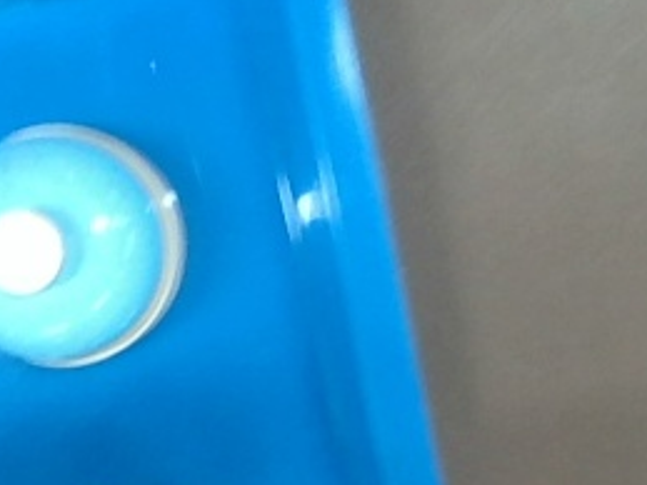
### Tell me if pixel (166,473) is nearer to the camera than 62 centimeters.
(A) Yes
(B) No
(A)

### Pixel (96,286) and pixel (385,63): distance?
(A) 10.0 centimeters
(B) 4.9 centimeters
(A)

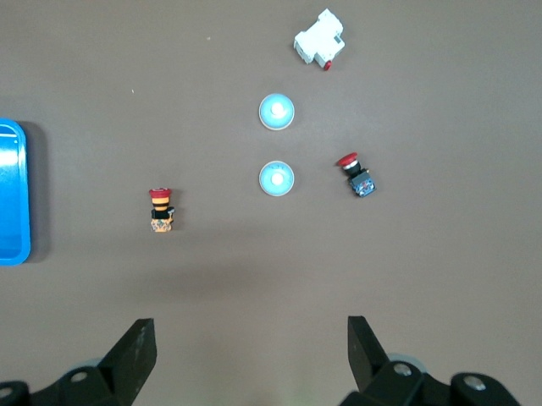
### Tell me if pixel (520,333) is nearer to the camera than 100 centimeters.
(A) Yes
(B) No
(A)

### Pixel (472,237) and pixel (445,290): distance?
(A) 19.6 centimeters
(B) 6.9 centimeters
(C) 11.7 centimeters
(C)

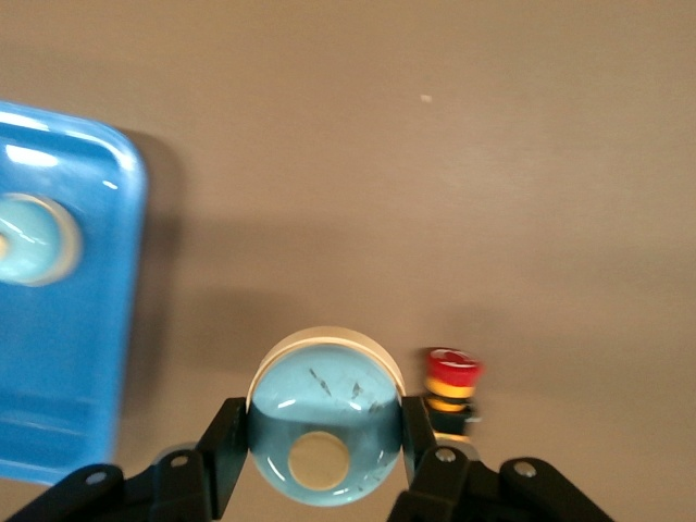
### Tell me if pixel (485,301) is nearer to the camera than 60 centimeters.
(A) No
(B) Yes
(B)

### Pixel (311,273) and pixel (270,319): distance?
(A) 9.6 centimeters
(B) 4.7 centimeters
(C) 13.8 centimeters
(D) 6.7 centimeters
(B)

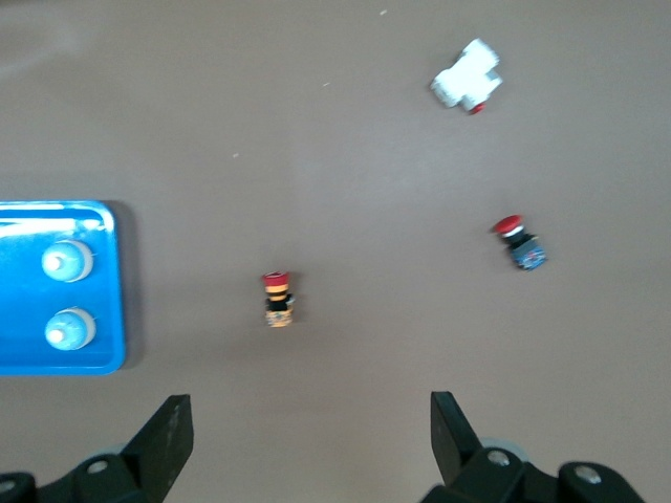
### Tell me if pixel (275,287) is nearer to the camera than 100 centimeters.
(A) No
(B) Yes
(B)

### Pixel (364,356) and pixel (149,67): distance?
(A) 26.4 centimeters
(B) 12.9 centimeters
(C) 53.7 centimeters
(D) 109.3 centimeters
(C)

